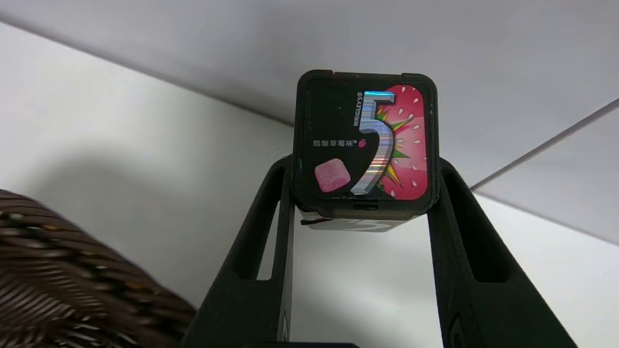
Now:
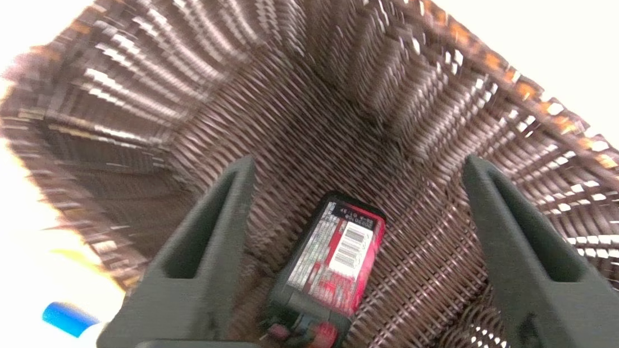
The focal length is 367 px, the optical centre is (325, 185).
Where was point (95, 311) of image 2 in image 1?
out of view
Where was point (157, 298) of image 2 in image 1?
on the gripper
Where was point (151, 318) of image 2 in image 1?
on the gripper
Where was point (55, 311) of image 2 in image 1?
out of view
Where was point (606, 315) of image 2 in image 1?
on the gripper
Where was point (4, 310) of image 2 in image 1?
out of view
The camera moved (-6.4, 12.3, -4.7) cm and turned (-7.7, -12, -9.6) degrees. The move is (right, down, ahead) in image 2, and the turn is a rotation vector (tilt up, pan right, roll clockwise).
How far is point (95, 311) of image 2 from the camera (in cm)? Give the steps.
Match in image 1: out of view, so can't triangulate
Depth by eye ≈ 27.4 cm
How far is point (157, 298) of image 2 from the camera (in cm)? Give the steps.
Match in image 1: it moves with the camera, so can't triangulate
Depth by eye ≈ 7.6 cm
